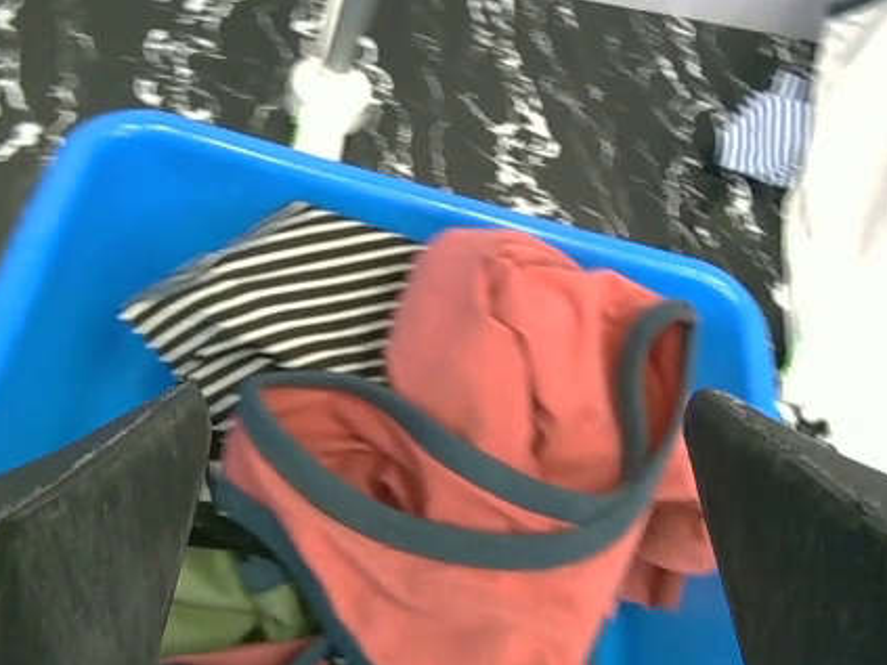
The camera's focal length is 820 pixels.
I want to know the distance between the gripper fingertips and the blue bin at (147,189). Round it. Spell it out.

Thirty-four centimetres.

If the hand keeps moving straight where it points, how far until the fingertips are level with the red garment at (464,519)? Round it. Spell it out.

Eight centimetres.

